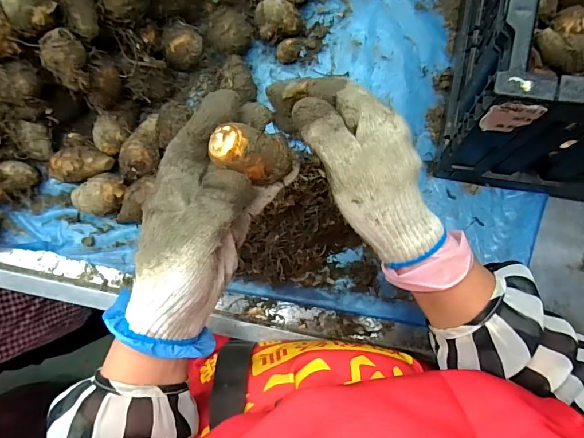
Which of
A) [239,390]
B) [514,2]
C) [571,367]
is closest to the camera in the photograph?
[514,2]

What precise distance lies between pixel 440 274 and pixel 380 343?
0.621 ft

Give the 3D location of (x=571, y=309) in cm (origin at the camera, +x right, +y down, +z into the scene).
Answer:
(30.6, 9.9, 42.4)

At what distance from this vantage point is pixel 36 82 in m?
0.368

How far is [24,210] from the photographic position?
0.458 m

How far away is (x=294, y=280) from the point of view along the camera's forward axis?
431mm

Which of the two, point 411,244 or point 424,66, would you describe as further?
point 424,66

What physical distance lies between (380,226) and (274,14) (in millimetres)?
290

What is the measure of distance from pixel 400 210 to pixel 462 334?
106 millimetres

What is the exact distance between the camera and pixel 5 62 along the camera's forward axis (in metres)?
0.346

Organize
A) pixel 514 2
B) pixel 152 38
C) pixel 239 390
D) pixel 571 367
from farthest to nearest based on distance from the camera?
pixel 152 38, pixel 239 390, pixel 571 367, pixel 514 2

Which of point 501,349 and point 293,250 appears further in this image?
point 293,250

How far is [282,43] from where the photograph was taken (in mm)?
442

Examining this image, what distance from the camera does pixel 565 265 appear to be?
16.79 inches

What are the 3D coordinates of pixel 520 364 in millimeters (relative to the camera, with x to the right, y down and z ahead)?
(156, 99, 264)

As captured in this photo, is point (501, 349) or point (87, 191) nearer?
point (501, 349)

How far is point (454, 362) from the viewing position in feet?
0.961

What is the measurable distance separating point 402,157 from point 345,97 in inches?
2.21

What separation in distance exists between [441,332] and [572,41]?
0.984 feet

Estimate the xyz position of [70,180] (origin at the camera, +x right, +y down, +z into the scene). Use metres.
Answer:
(-0.241, -0.041, 0.427)

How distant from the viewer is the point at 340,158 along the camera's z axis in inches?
10.13

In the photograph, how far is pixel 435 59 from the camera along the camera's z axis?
451mm

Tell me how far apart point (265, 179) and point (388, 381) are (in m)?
0.156
